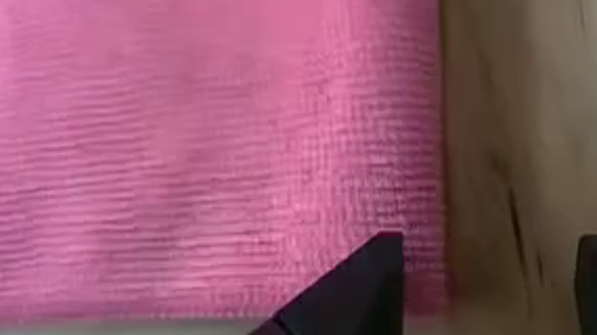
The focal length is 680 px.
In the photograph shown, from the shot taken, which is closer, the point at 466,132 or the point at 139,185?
the point at 466,132

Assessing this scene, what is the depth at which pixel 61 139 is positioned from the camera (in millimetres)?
152

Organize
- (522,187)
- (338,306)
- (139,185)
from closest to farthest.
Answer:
(338,306), (522,187), (139,185)

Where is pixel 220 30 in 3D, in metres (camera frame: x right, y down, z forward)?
(-0.015, -0.027, 0.141)

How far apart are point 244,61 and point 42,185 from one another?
50mm

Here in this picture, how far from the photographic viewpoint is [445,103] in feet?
0.406

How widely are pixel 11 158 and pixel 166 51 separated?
0.041 meters

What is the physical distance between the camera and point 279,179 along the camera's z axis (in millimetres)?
129

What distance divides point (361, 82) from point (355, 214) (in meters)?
0.023

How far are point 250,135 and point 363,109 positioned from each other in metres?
0.025

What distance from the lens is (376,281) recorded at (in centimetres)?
8.4

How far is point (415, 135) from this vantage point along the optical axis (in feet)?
0.380

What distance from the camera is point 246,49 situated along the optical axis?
13.7 cm

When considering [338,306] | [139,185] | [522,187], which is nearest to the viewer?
[338,306]

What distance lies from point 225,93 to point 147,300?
0.043 meters

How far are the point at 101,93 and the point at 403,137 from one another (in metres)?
0.068

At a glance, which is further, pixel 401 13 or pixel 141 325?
pixel 141 325

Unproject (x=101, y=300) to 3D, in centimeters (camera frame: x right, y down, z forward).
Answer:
(-3.8, 2.6, 14.5)

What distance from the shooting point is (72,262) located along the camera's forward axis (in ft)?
0.484

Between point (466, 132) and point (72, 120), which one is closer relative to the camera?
point (466, 132)

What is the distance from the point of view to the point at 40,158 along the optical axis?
0.154 metres

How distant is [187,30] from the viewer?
0.474 feet

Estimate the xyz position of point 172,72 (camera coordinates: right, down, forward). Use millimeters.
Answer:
(-24, -19, 144)
